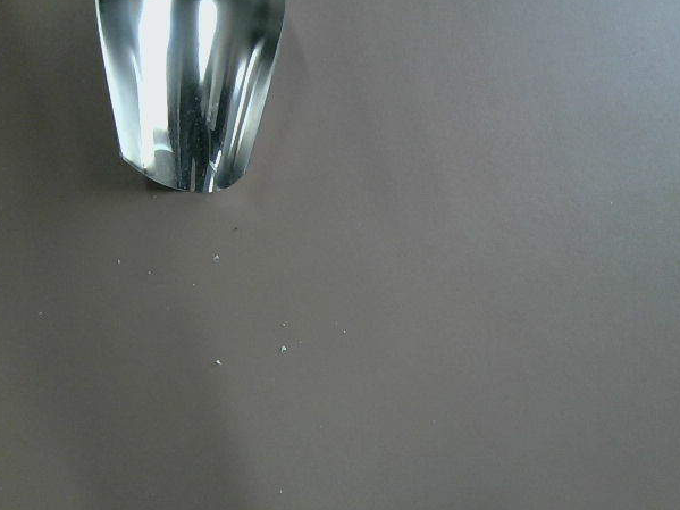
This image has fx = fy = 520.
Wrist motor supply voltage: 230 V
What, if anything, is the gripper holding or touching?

No gripper fingers are visible, but a shiny, curved metal piece extends into view from the top edge and does not appear to be holding anything.

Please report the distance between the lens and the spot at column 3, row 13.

About 30.3 centimeters.

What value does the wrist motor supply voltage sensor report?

The sensor reports a wrist motor supply voltage of 230 V.

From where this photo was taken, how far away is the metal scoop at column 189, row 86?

Roughly 28.5 centimeters.

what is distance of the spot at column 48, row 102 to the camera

I'd estimate 30.6 centimeters.

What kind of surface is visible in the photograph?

A plain, grey-brown flat surface

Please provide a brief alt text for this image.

Shiny curved metal tool above scattered crumbs

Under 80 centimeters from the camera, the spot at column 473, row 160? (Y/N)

Y

